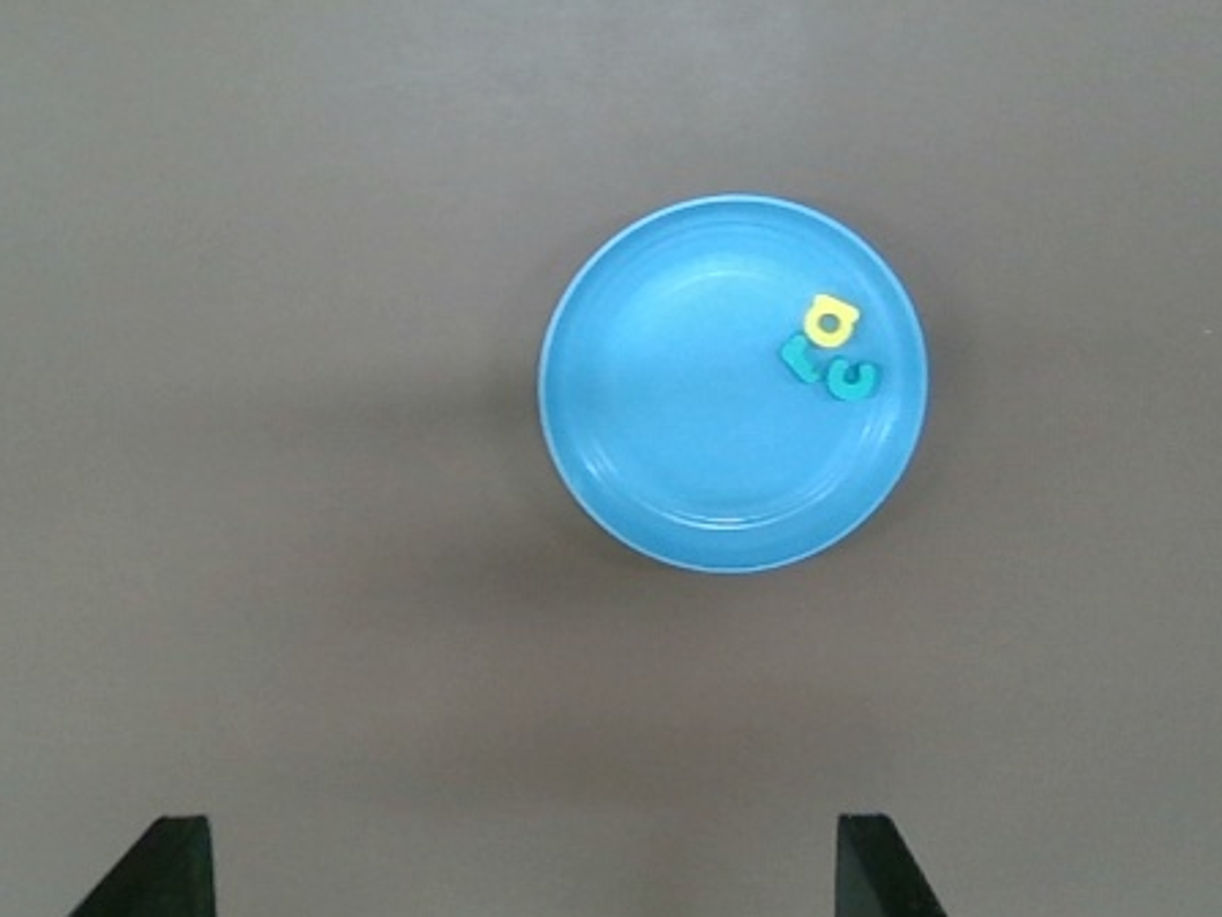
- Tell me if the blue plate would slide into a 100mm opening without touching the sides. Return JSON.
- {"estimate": false}
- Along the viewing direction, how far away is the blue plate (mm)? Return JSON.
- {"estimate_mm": 558}
